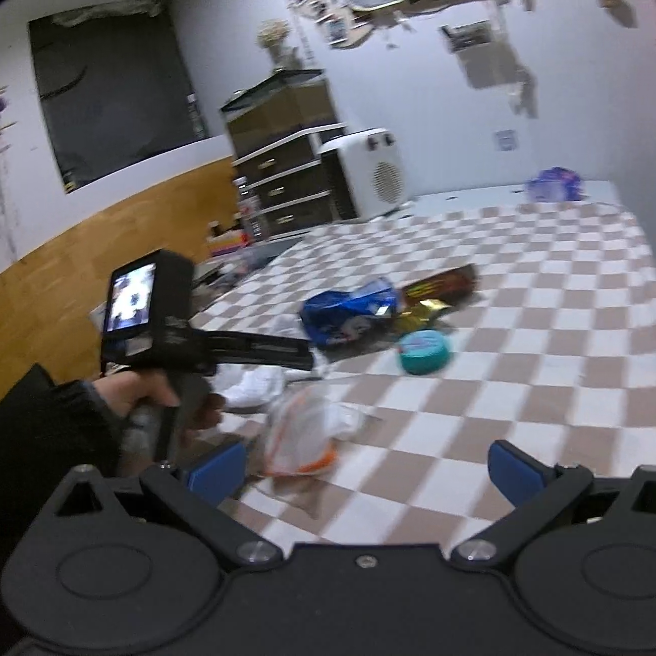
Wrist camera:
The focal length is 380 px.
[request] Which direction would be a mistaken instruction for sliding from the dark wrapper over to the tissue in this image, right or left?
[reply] right
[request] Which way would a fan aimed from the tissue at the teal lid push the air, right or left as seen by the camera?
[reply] right
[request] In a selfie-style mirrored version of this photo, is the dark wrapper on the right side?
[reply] no
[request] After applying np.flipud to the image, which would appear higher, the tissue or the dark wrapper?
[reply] the tissue
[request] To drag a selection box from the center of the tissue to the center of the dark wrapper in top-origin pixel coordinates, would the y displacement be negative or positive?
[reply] negative
